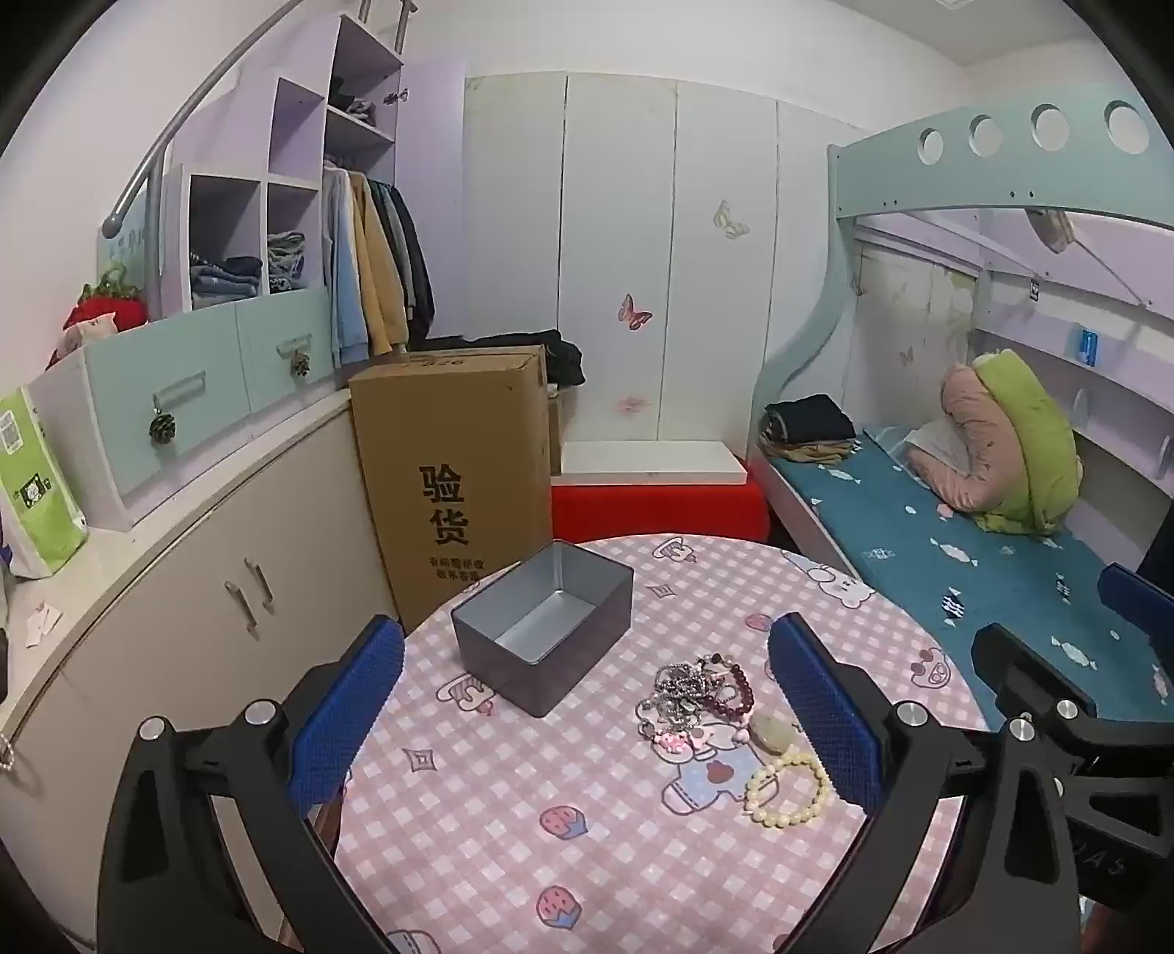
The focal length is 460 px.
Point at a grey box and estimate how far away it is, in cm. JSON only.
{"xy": [536, 630], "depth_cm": 42.7}
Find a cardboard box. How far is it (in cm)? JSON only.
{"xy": [454, 428], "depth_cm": 99.3}
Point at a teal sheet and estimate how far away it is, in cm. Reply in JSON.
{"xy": [955, 577], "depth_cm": 88.1}
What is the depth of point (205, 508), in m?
0.522
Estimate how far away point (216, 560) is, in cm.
53.7
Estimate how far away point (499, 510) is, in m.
1.094
